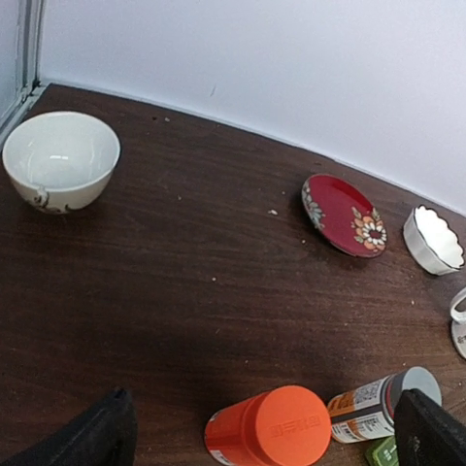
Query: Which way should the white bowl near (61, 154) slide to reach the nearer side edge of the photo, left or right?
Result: left
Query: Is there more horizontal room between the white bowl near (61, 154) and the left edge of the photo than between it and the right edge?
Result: no
